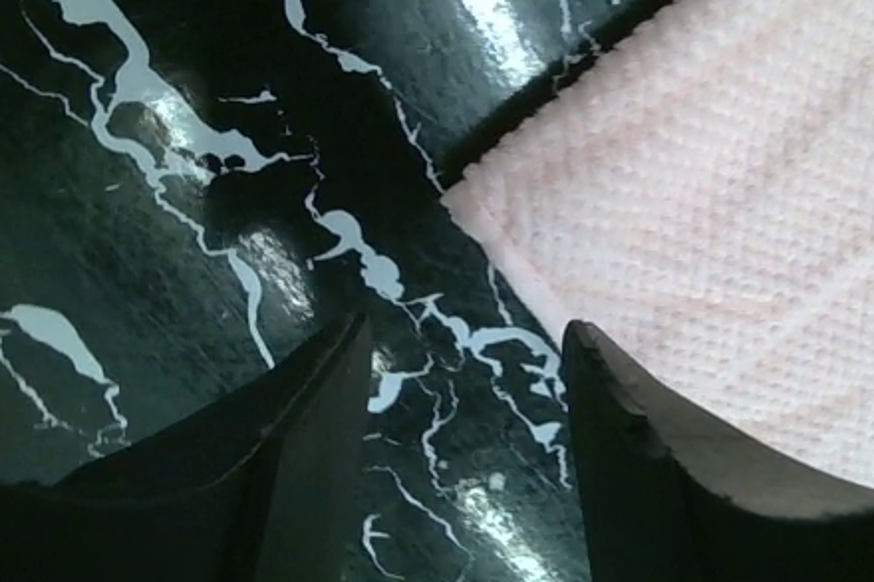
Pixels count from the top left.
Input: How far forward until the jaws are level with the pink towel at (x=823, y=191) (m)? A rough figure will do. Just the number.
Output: 0.06
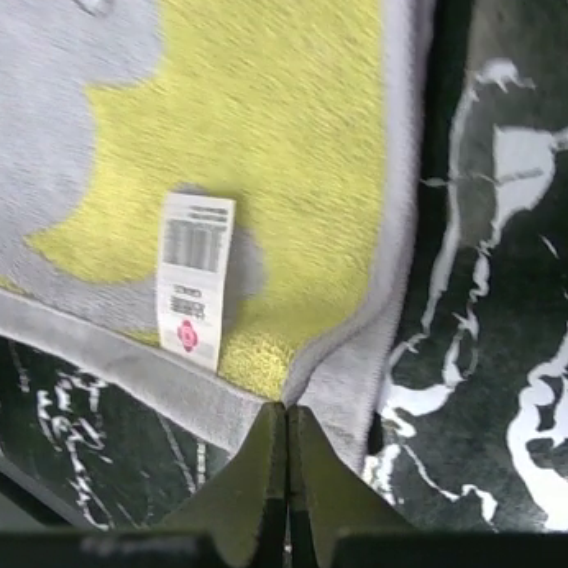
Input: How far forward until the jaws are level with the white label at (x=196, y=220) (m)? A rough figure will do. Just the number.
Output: 0.06
